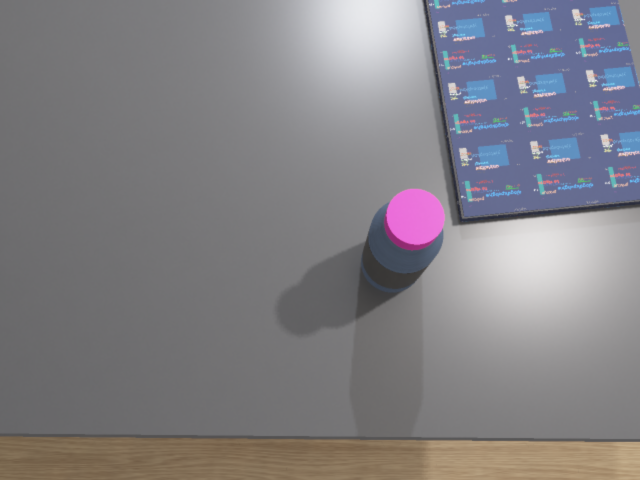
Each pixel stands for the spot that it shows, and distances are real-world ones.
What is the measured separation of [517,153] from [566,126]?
4.1 centimetres

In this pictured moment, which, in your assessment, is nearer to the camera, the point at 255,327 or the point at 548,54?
the point at 255,327

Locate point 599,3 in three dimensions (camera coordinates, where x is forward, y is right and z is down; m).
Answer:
(0.475, 0.208, -0.176)

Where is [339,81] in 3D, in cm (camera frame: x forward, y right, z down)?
(47.3, 1.4, -11.7)

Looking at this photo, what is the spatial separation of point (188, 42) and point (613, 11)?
1.040ft

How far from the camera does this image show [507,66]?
0.462 meters

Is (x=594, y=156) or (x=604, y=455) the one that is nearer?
(x=594, y=156)

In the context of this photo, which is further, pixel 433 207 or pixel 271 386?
pixel 271 386

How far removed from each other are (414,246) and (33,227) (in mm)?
273

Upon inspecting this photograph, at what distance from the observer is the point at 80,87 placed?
18.55 inches

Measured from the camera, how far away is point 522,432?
412 mm

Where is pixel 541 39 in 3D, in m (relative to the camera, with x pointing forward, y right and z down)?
(0.467, 0.162, -0.147)

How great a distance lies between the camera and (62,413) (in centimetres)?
41.4

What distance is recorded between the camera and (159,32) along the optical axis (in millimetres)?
483

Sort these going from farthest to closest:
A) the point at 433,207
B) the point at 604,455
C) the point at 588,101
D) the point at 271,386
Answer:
the point at 604,455 > the point at 588,101 > the point at 271,386 > the point at 433,207

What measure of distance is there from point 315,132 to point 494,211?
0.138 m

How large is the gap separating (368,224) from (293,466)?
70.6cm

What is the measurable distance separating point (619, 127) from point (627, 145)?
0.014 meters

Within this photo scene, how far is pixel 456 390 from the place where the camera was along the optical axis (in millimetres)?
418

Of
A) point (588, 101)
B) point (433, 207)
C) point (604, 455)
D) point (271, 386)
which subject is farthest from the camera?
point (604, 455)

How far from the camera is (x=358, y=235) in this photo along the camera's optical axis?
444 mm

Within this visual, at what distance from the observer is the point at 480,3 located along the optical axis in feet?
1.557

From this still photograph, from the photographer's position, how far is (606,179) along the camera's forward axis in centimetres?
44.1
